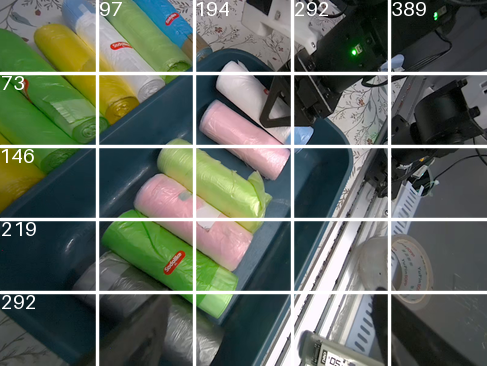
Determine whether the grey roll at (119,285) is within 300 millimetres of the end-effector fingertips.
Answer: yep
